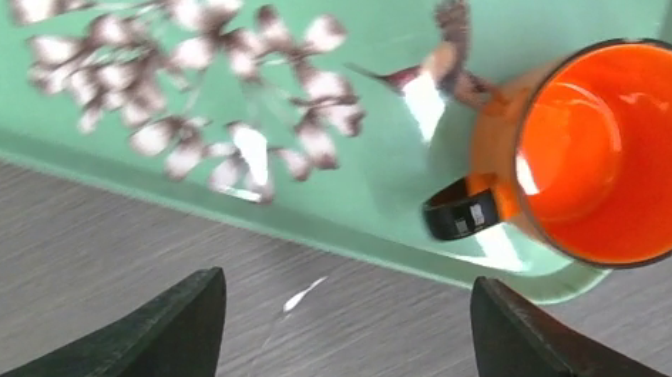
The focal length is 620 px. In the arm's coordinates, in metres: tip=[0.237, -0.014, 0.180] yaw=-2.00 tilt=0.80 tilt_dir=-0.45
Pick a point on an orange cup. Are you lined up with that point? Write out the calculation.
Orange cup: at (605, 137)
Going straight down, the gripper lands at: (340, 225)
Error right in the picture ≈ 0.132 m
Error up in the picture ≈ 0.045 m
Picture right, in the arm's axes = (cos(yaw), sin(yaw)) = (cos(-2.00), sin(-2.00)) = (-0.416, -0.909)
Picture up, in the arm's axes = (-sin(yaw), cos(yaw)) = (0.909, -0.416)
Move = error right × picture right + error up × picture up = 0.132 × (-0.416, -0.909) + 0.045 × (0.909, -0.416) = (-0.014, -0.139) m
Target = tip + move = (0.237, -0.014) + (-0.014, -0.139) = (0.223, -0.153) m
Distance to move = √((-0.014)² + (-0.139)²) = 0.140 m
Lined up (within 0.02 m)? 0.140 ≥ 0.02, so no
